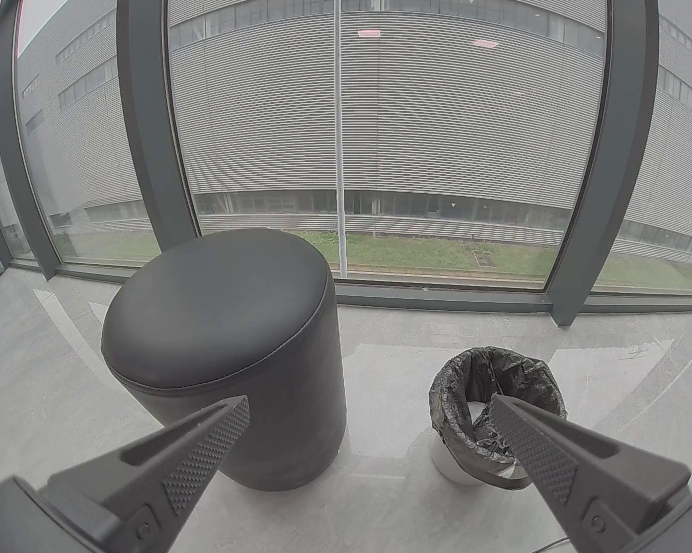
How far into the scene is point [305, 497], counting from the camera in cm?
43 cm
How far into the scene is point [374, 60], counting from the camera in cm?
57 cm
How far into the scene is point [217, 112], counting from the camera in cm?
70 cm
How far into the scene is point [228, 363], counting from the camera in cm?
21 cm
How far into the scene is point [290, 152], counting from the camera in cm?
75 cm
